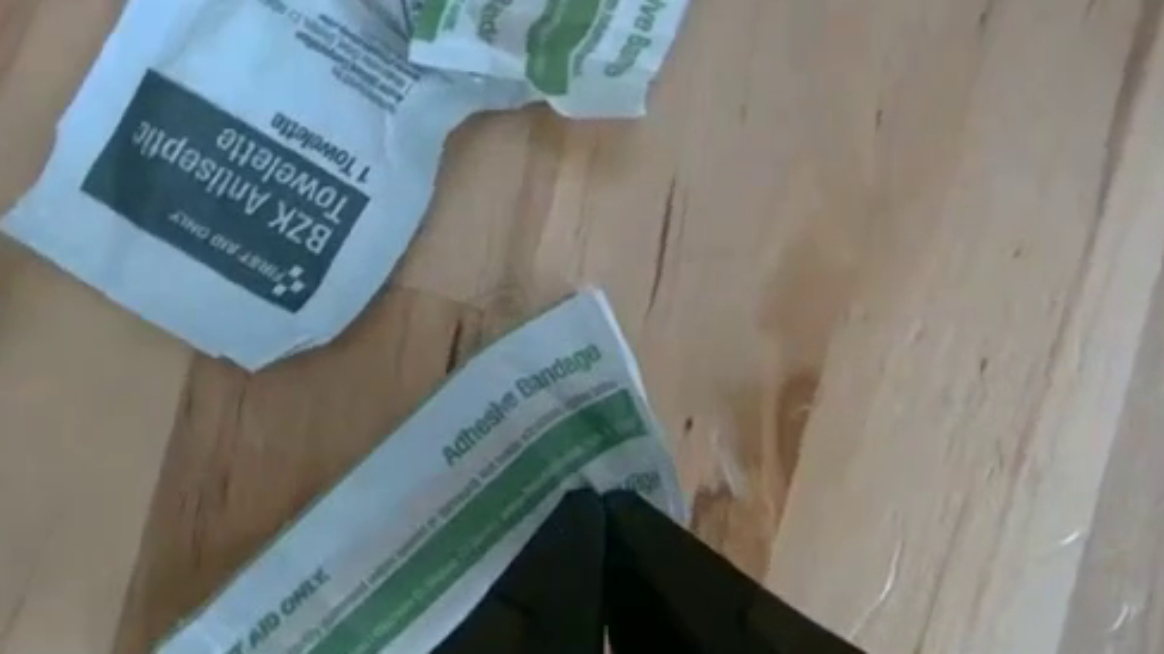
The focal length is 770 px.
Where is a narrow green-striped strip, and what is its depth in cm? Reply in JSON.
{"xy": [604, 423], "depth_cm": 9.9}
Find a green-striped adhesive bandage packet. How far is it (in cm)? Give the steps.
Position in the image: (561, 25)
Edges: (413, 36), (673, 36)
Size in the image = 673 - 413 = 260 px
True size ~ 3.2 cm
Depth = focal length * true size / size in the image = 770 * 3.2 / 260 = 9.5 cm
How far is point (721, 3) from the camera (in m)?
0.096
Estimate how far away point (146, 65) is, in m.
0.094
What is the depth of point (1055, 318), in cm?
9.8
